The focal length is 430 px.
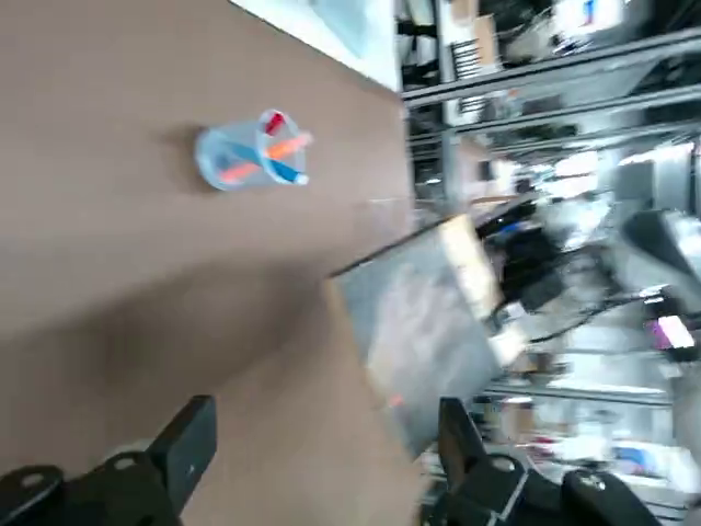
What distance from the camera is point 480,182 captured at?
2.297 metres

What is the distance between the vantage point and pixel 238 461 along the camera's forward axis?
57.0 cm

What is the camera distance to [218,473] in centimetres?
53.7

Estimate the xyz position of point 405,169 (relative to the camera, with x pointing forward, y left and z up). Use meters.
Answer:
(1.241, -0.156, 0.292)

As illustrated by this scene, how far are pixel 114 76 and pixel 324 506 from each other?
73.8cm

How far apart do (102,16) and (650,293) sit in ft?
2.056

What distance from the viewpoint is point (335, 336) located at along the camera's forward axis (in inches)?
32.42

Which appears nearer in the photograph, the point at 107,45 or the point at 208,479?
the point at 107,45

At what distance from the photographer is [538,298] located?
486mm

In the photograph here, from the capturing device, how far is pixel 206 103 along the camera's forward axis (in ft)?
1.782

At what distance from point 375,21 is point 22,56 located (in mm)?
906

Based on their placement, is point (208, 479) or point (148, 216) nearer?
point (148, 216)

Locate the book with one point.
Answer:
(421,329)

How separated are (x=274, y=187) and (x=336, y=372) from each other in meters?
0.373

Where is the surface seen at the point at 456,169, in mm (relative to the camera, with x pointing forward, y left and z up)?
(1813, -443, 426)

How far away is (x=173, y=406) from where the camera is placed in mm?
480

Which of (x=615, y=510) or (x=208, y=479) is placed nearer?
(x=615, y=510)

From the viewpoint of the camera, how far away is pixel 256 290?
0.619m
